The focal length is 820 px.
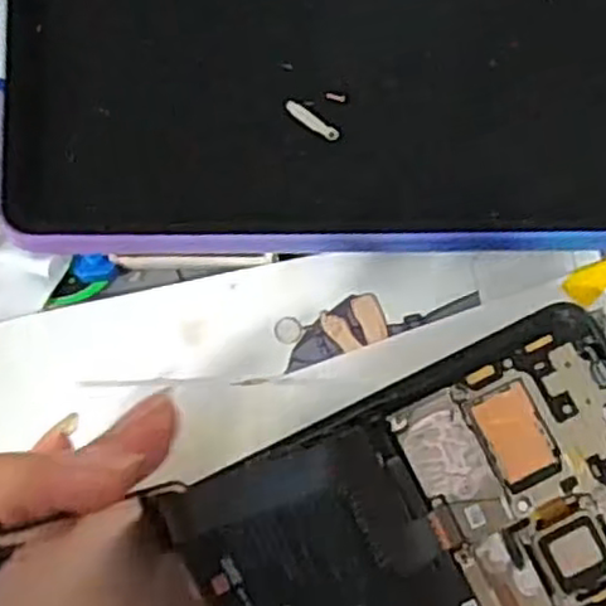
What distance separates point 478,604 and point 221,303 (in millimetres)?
108

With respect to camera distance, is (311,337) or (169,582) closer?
(169,582)

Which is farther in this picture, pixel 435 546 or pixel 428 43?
pixel 428 43

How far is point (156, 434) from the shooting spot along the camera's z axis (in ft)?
0.60

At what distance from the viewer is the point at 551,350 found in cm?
22.2

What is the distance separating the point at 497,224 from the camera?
0.23 meters

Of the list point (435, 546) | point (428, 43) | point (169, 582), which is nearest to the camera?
point (169, 582)

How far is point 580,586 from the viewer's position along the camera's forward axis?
212mm

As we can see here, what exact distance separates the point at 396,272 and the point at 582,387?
62mm

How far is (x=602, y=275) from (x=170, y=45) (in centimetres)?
14.2

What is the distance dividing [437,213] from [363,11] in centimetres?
6.4

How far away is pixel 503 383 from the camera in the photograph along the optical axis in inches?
8.71

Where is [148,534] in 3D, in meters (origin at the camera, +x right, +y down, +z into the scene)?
(-0.034, 0.051, 0.185)

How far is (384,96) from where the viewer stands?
9.31 inches

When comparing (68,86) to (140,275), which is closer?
(68,86)

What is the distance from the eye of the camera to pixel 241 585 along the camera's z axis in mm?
205

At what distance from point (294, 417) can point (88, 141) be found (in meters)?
0.10

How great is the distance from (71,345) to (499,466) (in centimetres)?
12.6

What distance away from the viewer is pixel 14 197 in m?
0.22

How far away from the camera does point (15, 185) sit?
8.81 inches

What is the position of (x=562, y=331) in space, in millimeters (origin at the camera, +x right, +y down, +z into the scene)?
(71, 8, 222)

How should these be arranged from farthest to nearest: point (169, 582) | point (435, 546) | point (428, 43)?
point (428, 43) → point (435, 546) → point (169, 582)

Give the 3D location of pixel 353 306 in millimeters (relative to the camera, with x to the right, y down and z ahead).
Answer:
(15, 1, 242)
